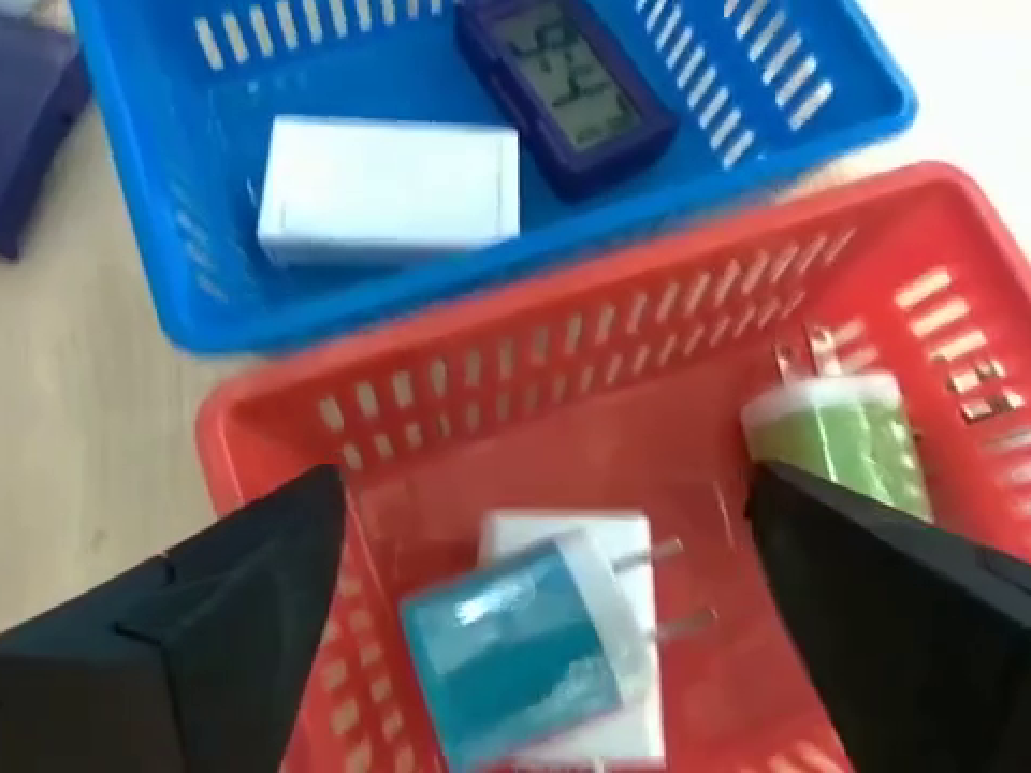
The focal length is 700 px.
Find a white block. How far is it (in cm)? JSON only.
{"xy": [387, 183], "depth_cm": 17.7}
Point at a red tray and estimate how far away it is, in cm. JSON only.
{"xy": [1017, 505], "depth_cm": 14.6}
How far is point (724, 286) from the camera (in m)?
0.148
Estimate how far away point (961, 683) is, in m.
0.066
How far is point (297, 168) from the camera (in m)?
0.176
